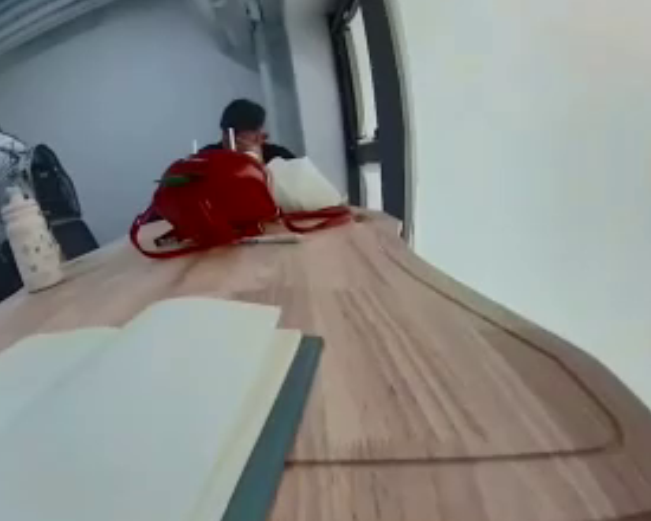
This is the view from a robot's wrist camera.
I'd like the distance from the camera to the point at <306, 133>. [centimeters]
The depth is 245 centimeters.
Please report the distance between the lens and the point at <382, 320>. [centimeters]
Its depth is about 28 centimeters.
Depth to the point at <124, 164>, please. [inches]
Depth: 129 inches.
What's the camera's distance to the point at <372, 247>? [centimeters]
Approximately 51 centimeters.
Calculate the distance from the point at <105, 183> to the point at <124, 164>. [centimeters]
I'd say 29 centimeters.
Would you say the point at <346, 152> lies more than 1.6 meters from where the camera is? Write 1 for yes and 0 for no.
1
